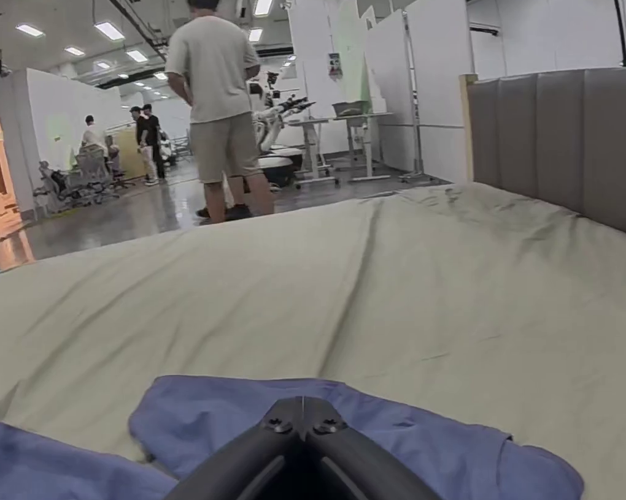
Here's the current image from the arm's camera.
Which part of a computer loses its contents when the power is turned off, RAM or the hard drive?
RAM
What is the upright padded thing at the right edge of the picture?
A bed's headboard
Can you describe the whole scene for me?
A gripper is over some crumpled fabric on a bed with a pale sheet. Beyond the bed, a person in shorts stands facing away in a large, brightly lit indoor space with white partitions. Further back there are desks, chairs, some equipment and a few more people.
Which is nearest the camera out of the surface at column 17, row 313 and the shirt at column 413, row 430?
The shirt at column 413, row 430
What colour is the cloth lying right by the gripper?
The cloth by the gripper is a muted blue-purple.
